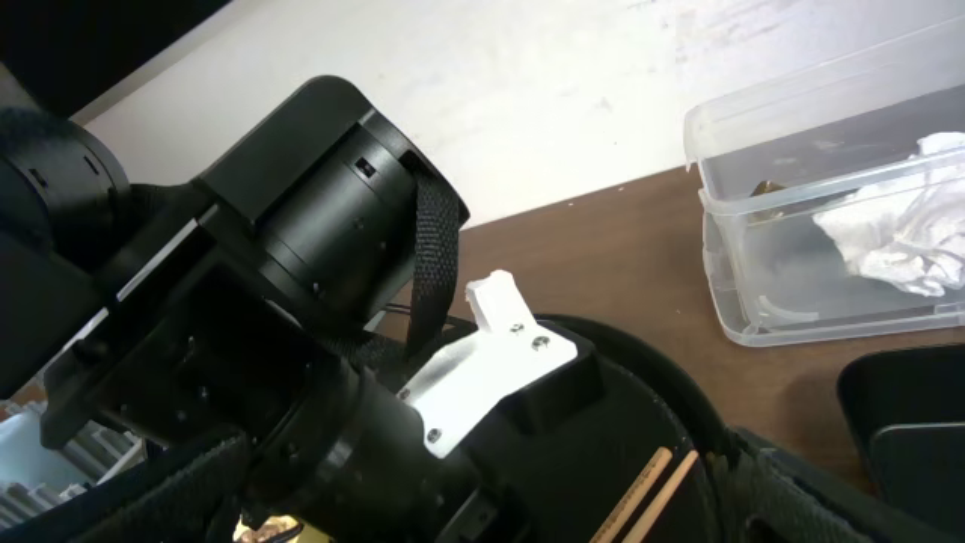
To reach the white tissue, the hand has to go right.
The forward distance from the fingertips along the approach axis to the white tissue is 0.173m.
